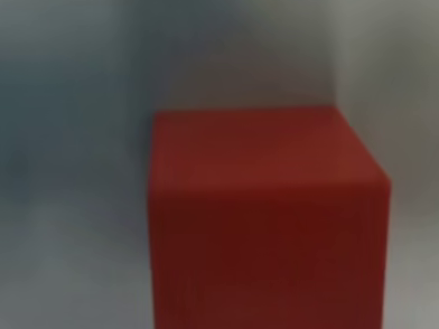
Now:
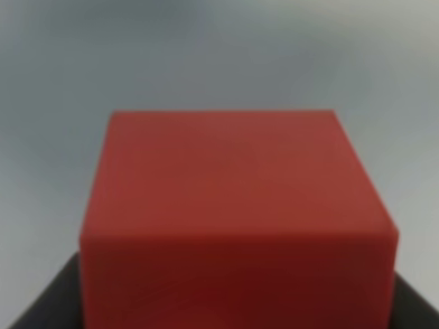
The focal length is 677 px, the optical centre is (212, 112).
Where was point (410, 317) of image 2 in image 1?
on the gripper
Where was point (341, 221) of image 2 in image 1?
moved
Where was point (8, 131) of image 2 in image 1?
out of view
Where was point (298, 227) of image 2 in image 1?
moved
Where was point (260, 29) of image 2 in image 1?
out of view
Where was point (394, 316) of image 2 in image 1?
on the gripper
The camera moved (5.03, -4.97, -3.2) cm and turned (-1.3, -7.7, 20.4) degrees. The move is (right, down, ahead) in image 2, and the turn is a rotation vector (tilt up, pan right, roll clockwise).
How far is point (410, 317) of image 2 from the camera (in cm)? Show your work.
Same point in image 1: it moves with the camera, so can't triangulate
Estimated depth ≈ 9.6 cm
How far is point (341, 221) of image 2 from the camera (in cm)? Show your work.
Same point in image 1: it moved, so can't triangulate
Estimated depth ≈ 9.1 cm
